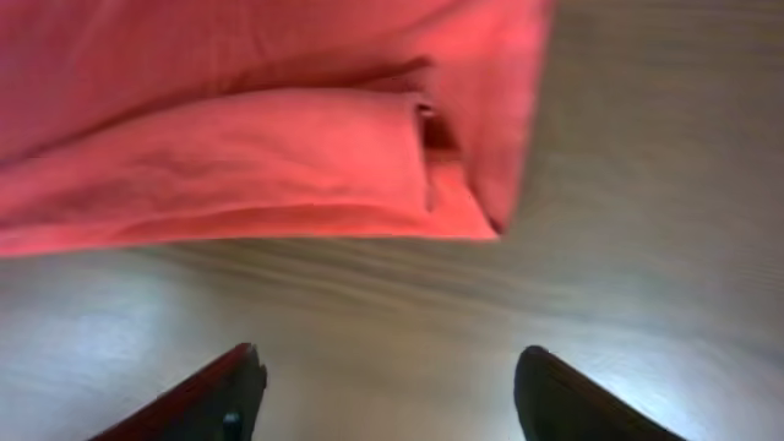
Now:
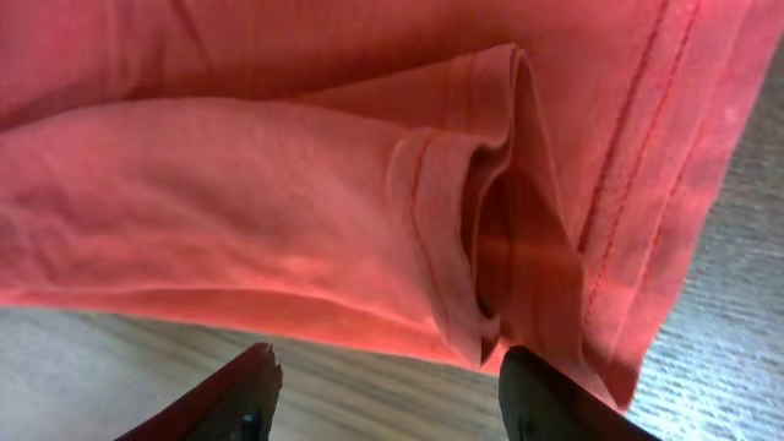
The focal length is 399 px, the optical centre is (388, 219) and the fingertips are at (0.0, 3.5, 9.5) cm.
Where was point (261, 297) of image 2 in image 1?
[297, 210]
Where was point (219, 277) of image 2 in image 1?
[273, 198]
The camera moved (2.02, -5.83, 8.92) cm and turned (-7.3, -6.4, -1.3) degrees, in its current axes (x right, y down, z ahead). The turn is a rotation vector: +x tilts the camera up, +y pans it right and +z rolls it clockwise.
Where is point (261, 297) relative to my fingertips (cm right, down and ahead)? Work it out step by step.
Same point in image 1: (297, 210)
Lens distortion: small
Corrected for the turn = (297, 210) rotated by (7.3, 6.4, 1.3) degrees = (343, 158)
Parallax in y = 158 - 297 = -139 px
Pixels from centre = 158 - 219 = -61 px
Depth = (focal length · move down - pixels from centre · move ahead) / parallax = (399 · (-5.83) - (-61) · 8.92) / (-139) = (-2326.17 - (-544.12)) / (-139) = -1782.05 / (-139) = 12.8 cm
Right of the camera = (x - centre x) · depth / focal length = (261 - 388) · 12.8 / 399 = -4.1 cm
Down from the camera = (y - centre y) · depth / focal length = (297 - 219) · 12.8 / 399 = 2.5 cm
From the fingertips = (right, down, depth) - fingertips = (-4.1, 2.5, 12.8) - (0.0, 3.5, 9.5) = (-4.1, -1.0, 3.3) cm
If I closed now, would that point be between the fingertips? no
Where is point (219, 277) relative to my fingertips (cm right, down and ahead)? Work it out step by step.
Same point in image 1: (273, 198)
Lens distortion: small
Corrected for the turn = (273, 198) rotated by (7.3, 6.4, 1.3) degrees = (320, 145)
Parallax in y = 145 - 277 = -132 px
Pixels from centre = 145 - 219 = -74 px
Depth = (focal length · move down - pixels from centre · move ahead) / parallax = (399 · (-5.83) - (-74) · 8.92) / (-132) = (-2326.17 - (-660.08)) / (-132) = -1666.09 / (-132) = 12.6 cm
Right of the camera = (x - centre x) · depth / focal length = (219 - 388) · 12.6 / 399 = -5.3 cm
Down from the camera = (y - centre y) · depth / focal length = (277 - 219) · 12.6 / 399 = 1.8 cm
From the fingertips = (right, down, depth) - fingertips = (-5.3, 1.8, 12.6) - (0.0, 3.5, 9.5) = (-5.3, -1.7, 3.1) cm
If I closed now, would that point be between the fingertips? no
